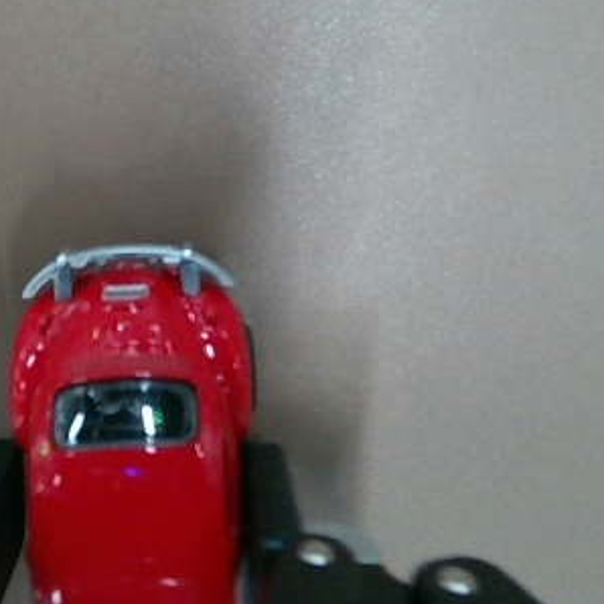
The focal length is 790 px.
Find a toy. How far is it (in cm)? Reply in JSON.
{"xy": [132, 353], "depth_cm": 13.4}
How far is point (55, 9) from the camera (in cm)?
15.1
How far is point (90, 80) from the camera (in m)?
0.153
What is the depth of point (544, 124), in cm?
15.6
